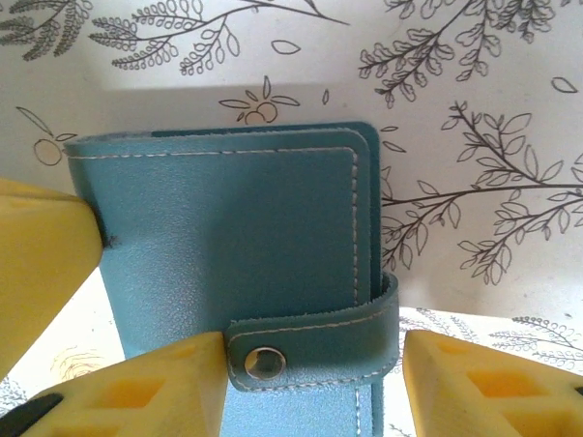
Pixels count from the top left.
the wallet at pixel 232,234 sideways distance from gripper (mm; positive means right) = -19
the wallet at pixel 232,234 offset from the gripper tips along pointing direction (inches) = 0.2
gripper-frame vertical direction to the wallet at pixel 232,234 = up
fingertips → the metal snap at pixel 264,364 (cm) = 1.4
